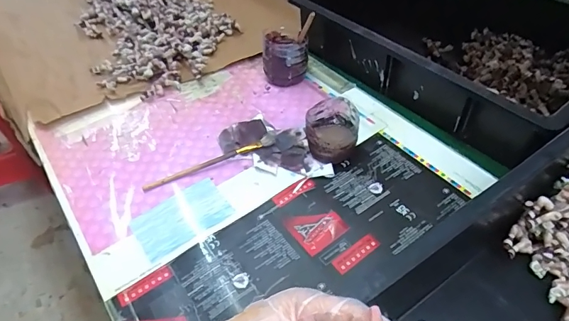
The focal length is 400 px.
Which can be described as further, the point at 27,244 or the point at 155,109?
the point at 27,244

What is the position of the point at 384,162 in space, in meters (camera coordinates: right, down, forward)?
(0.129, 0.002, 0.509)

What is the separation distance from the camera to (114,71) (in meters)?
0.649

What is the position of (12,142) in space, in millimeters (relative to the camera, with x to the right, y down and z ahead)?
(-879, -58, 1280)

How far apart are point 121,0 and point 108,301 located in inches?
24.37

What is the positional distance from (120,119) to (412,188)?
42.1 cm

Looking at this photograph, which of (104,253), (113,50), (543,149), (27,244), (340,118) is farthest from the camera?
(27,244)

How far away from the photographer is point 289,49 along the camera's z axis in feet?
1.901

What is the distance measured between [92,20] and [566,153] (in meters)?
0.781

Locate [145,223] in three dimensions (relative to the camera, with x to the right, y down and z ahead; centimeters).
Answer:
(-16.2, 7.3, 46.3)

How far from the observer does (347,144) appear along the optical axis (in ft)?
1.590

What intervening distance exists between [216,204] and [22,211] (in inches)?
48.32

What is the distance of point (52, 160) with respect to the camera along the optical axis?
54.4 cm

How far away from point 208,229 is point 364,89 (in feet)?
1.079

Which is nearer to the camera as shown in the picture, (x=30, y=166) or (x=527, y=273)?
(x=527, y=273)

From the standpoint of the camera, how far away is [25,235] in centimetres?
134.9

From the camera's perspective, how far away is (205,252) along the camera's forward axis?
0.433 meters

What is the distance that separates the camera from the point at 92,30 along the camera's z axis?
73.6cm

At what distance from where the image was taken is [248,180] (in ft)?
1.630

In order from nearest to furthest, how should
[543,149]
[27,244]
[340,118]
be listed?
1. [543,149]
2. [340,118]
3. [27,244]

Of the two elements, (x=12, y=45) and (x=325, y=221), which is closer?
(x=325, y=221)

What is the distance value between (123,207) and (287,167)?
20.7cm

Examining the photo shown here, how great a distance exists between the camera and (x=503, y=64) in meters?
0.536
